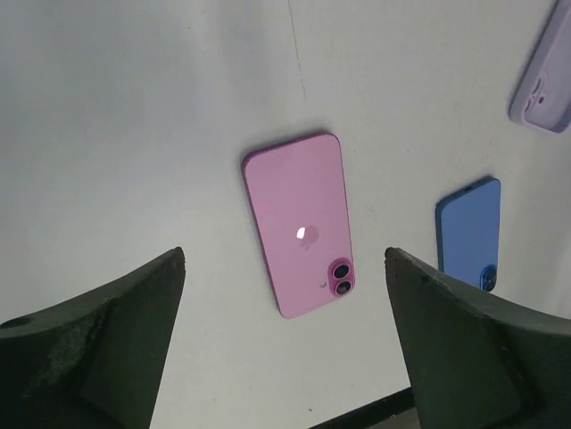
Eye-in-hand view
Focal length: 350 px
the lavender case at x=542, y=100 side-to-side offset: Right: 228 millimeters
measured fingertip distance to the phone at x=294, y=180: 103 millimeters
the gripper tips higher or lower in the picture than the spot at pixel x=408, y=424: Higher
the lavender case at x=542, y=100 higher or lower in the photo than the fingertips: Higher
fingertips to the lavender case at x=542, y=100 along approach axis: 193 millimeters
